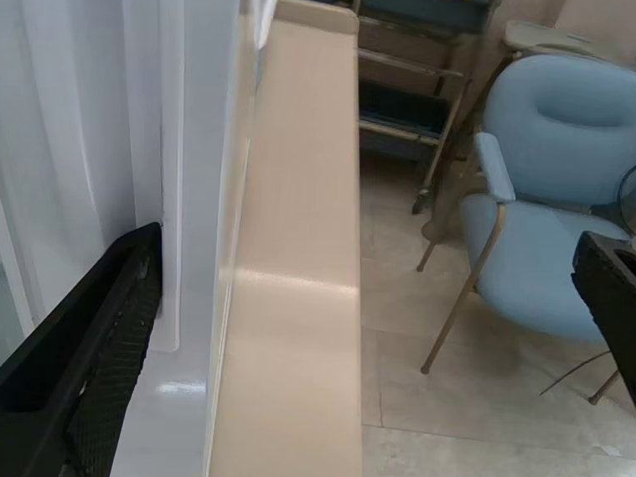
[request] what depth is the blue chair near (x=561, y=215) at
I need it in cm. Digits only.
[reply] 160.4
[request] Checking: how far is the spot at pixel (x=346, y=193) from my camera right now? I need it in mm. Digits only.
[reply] 527
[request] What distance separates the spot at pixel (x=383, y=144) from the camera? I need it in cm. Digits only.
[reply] 215.0
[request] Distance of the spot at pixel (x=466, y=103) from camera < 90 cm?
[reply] No.
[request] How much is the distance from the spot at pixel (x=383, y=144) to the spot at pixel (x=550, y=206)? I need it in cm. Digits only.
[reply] 73.5
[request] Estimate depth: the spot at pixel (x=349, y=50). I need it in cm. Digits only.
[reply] 81.9
